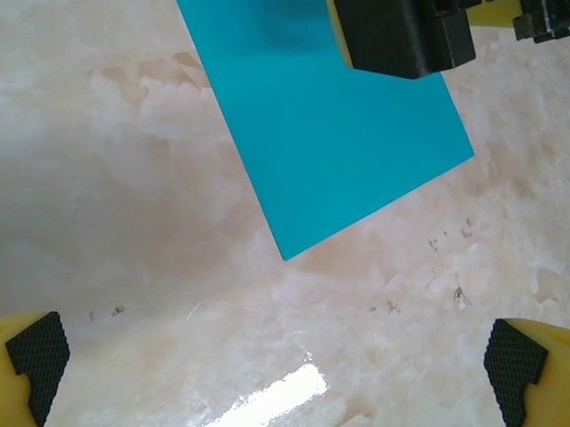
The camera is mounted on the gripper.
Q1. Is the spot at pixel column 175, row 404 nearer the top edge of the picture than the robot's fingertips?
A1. No.

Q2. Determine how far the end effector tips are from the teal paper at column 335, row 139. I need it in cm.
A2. 17.6 cm.

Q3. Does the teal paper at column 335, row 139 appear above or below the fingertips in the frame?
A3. Above.

